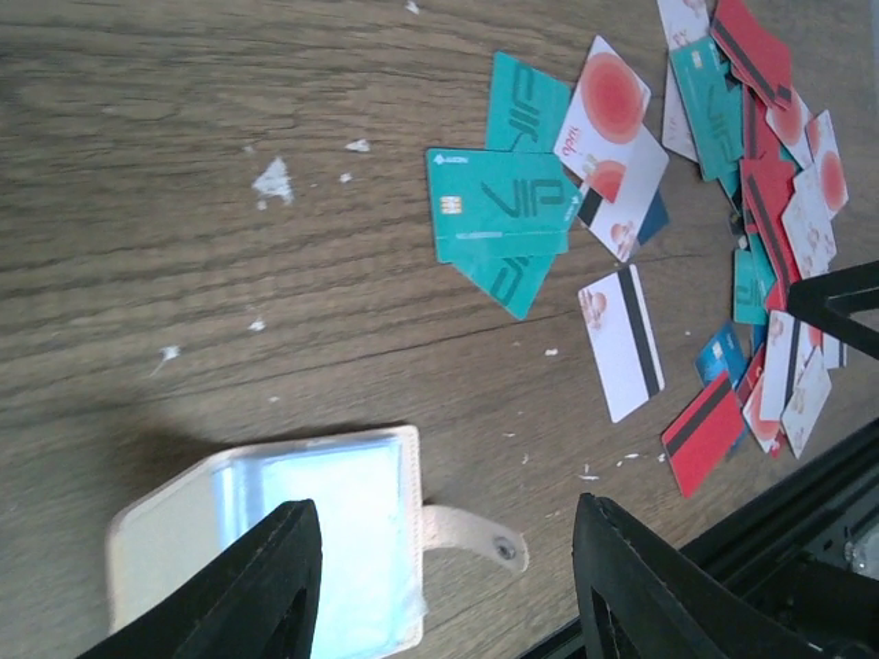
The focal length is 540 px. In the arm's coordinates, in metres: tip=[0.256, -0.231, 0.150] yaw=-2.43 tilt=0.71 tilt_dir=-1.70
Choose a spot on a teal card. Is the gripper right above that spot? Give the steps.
Teal card: pixel (712, 106)
Spot straight below the gripper: (257, 428)
Error right in the image ≈ 0.309 m
Error up in the image ≈ 0.199 m
Image right, in the arm's axes = (cos(yaw), sin(yaw)) = (cos(-2.43), sin(-2.43)) = (-0.757, -0.653)
Image up, in the arm's axes = (-sin(yaw), cos(yaw)) = (0.653, -0.757)
Move = error right * image right + error up * image up = 0.309 * (-0.757, -0.653) + 0.199 * (0.653, -0.757) = (-0.104, -0.352) m
Target = tip + move = (0.256, -0.231) + (-0.104, -0.352) = (0.152, -0.583) m
Length of the move = sqrt((-0.104)^2 + (-0.352)^2) = 0.367 m
Lined up (within 0.02 m)? 0.367 >= 0.02, so no
